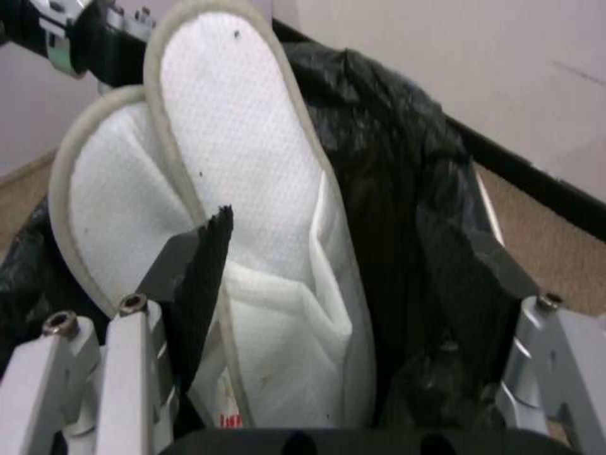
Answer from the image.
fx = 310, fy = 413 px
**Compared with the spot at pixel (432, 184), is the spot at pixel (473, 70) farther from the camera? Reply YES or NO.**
YES

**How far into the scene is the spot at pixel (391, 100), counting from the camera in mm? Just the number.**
185

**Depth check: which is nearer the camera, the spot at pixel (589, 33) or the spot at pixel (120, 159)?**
spot at pixel (120, 159)

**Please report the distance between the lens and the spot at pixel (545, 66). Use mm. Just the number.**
564

